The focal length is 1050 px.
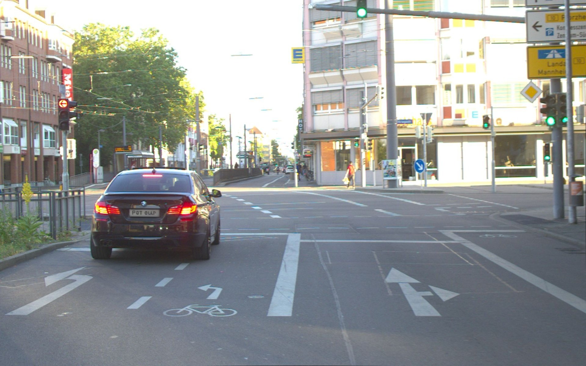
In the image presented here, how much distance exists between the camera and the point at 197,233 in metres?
16.0

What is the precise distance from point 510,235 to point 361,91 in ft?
161

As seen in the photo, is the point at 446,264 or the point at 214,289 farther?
the point at 446,264

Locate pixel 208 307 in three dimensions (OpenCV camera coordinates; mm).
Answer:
(-923, 1419, 11672)

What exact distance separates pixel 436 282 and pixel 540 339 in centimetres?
446

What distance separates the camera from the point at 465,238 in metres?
22.0

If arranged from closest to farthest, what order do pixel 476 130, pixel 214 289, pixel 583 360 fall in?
pixel 583 360
pixel 214 289
pixel 476 130

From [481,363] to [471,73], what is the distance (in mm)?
62648

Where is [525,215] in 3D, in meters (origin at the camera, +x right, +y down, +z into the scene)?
(6.54, 1.00, 29.15)

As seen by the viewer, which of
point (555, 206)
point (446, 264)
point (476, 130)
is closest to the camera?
point (446, 264)

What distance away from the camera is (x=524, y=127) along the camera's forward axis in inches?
2727

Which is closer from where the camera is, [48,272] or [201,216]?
[48,272]

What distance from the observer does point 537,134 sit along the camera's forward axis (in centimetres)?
7036

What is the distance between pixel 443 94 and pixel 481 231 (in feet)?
155

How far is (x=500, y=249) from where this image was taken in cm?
1943

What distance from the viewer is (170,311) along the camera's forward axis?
1133cm

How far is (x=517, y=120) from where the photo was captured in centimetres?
7035

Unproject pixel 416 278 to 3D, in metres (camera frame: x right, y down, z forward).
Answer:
(1.75, 1.38, 14.57)

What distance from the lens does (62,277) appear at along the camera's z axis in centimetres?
1441

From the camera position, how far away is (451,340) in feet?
31.4

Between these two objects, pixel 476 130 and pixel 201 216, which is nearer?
pixel 201 216

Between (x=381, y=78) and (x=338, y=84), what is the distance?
12.8 feet

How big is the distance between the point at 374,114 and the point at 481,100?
8446mm
